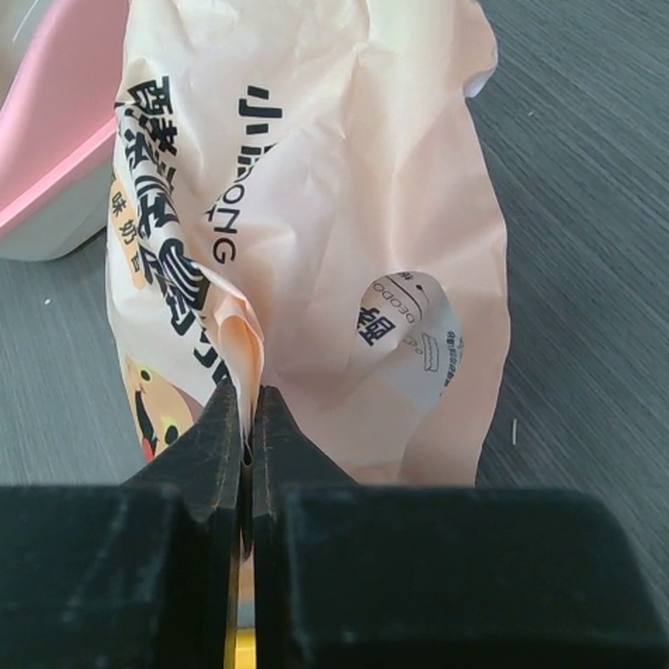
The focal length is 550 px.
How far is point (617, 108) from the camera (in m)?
0.29
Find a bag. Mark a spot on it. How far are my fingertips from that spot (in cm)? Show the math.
Where the fingertips would meet: at (248, 397), depth ≈ 14.9 cm
Bag: at (305, 234), depth ≈ 14.7 cm
Forward = object depth - fingertip depth = 14.7 - 14.9 = -0.2 cm
Right of the fingertips ≈ 1.5 cm
Down from the fingertips ≈ -4.4 cm
Distance = √(forward² + right² + down²) = √((-0.2)² + 1.5² + (-4.4)²) = 4.7 cm
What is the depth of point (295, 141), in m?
0.16
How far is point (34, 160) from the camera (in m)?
0.34
